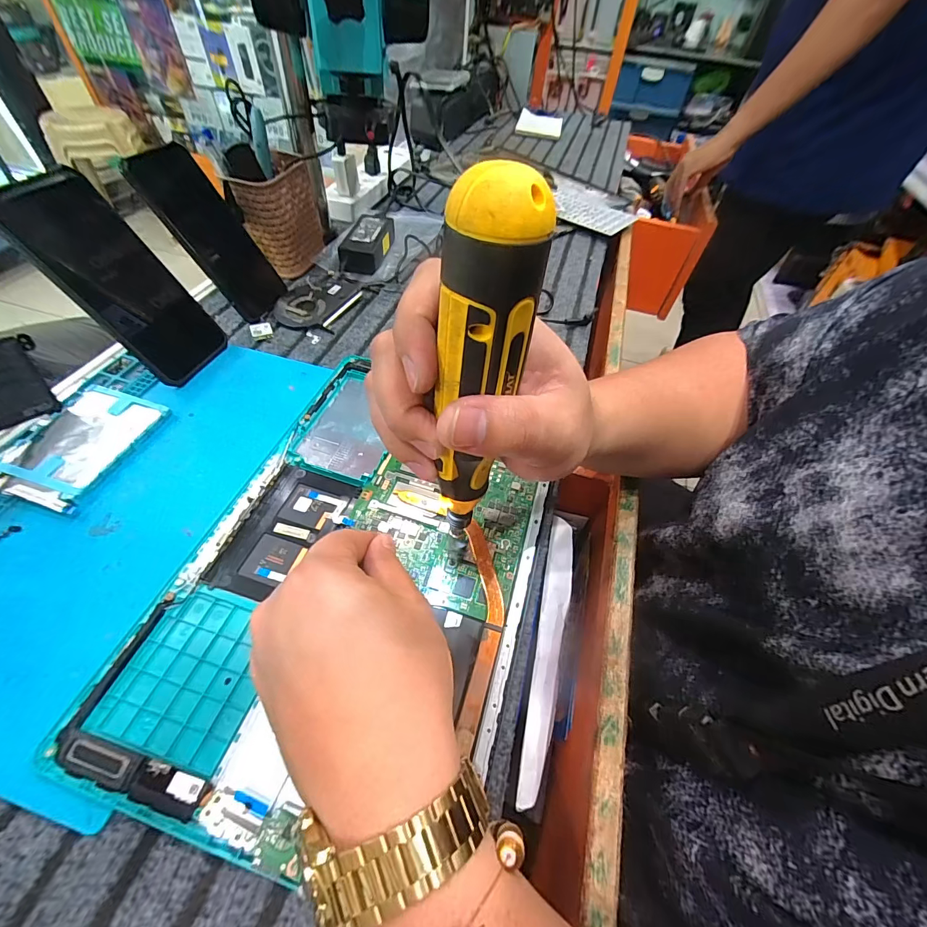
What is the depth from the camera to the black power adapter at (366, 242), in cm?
54.7
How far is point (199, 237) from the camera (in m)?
0.415
